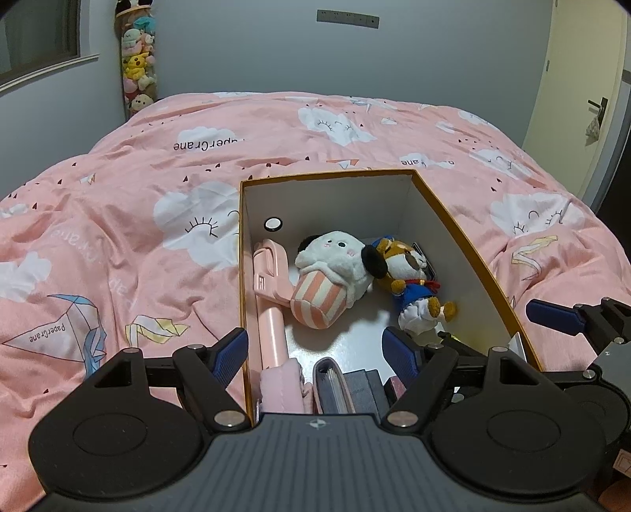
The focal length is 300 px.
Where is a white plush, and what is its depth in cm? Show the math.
Position in the image: (338, 262)
Edges: (310, 243), (369, 285)
Size in the image = √((369 − 310)² + (285 − 243)²) = 72 px
Real size ≈ 8.1 cm
Depth = focal length × real size ÷ size in the image = 300 × 8.1 ÷ 72 = 33.8 cm
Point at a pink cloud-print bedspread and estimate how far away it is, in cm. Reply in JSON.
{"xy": [119, 242], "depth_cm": 35.2}
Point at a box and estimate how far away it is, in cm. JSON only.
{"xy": [371, 205], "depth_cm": 38.9}
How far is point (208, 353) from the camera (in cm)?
10.3
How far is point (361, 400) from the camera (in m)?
0.200
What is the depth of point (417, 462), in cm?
4.5
